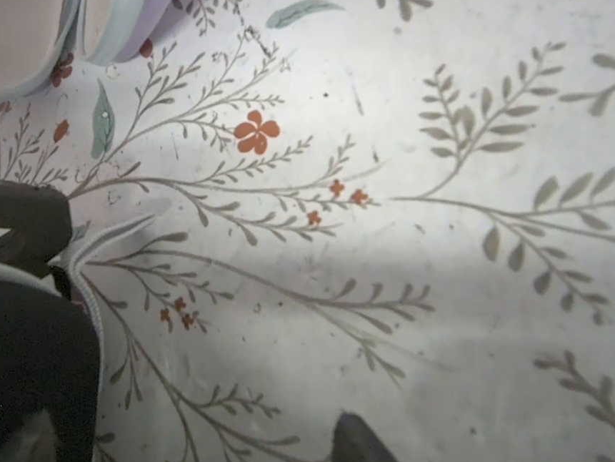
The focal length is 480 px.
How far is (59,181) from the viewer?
0.175 metres

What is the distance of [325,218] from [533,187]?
0.159ft

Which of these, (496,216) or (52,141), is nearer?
(496,216)

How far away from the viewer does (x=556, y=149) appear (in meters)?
0.125

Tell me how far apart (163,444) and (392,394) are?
6.7 centimetres

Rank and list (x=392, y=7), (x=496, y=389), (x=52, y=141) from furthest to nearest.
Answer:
(x=52, y=141)
(x=392, y=7)
(x=496, y=389)

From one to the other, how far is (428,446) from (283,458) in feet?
0.115

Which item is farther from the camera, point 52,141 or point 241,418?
point 52,141

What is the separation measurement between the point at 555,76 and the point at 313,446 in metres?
0.102

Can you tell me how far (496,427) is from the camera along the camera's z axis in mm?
120

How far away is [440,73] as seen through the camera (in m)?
0.136

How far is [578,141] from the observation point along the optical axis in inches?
4.88

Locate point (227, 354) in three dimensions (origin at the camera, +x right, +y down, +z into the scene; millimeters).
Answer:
(-24, 33, 141)

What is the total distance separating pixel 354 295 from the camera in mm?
134

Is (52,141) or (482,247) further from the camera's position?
(52,141)

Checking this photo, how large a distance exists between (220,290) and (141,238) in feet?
0.116

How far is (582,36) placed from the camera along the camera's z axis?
0.127 meters

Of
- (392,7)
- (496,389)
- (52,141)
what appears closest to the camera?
(496,389)

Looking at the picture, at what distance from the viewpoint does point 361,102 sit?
0.141 metres

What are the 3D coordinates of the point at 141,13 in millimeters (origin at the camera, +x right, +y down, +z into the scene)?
(-50, -62, 133)

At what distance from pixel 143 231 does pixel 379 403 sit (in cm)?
8.7

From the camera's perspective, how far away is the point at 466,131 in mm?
131

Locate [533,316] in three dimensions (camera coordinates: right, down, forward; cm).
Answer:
(4.6, 1.6, 12.1)
